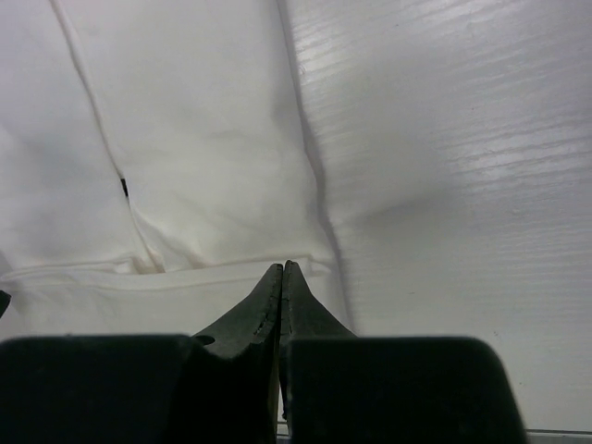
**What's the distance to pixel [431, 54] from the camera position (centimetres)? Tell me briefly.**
Close to 14.0 cm.

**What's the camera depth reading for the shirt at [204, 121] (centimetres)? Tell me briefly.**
17.4 cm.

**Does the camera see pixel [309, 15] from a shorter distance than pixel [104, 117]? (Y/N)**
Y

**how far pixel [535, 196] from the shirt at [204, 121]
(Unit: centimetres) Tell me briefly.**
That's roughly 15.0 cm.

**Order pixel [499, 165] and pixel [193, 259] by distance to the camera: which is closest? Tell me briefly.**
It looks like pixel [499, 165] is nearer.

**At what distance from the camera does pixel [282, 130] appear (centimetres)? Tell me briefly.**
Estimated at 16.7 cm.

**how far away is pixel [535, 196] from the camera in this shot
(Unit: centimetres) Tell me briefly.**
15.1 cm or so.

